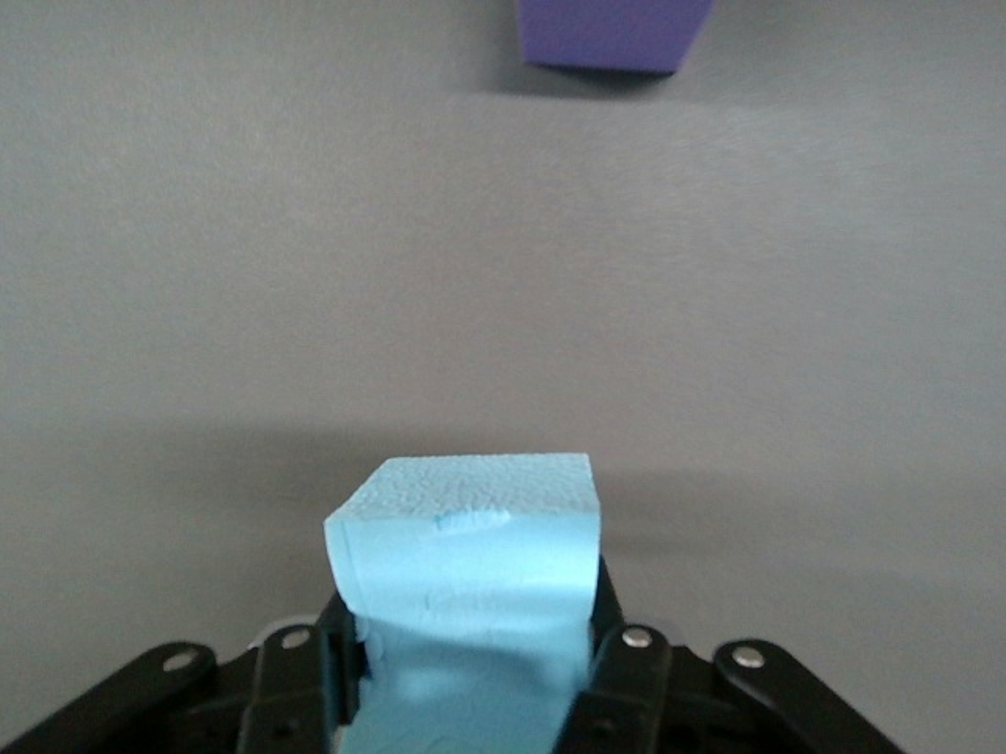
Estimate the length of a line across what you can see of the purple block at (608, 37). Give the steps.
Actual span ≈ 6.3 cm
Edges: (519, 37), (695, 37)
Span in the image = 695 − 519 = 176 px
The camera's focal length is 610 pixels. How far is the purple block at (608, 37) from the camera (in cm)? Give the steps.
Depth = focal length × actual span / span in the image = 610 × 6.3 / 176 = 21.8 cm
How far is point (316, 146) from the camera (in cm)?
25.0
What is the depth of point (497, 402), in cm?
25.6
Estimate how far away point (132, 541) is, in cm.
27.2
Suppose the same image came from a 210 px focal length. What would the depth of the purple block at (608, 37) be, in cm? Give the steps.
Depth = focal length × actual span / span in the image = 210 × 6.3 / 176 = 7.5 cm
